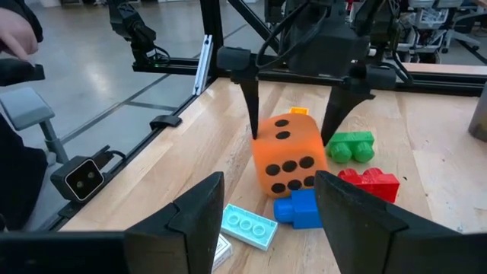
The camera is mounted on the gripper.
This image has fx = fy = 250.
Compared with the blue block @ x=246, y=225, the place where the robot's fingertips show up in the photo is higher.
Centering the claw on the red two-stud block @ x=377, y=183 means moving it 0.144 m right and 0.093 m down.
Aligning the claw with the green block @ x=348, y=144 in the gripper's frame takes 0.139 m right and 0.078 m down.
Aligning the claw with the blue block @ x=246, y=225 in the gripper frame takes 0.009 m left and 0.132 m down.
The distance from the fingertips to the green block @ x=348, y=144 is 0.281 m.
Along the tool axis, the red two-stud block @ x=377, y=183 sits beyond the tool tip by 0.151 m.
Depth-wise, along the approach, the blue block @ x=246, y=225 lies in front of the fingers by 0.126 m.
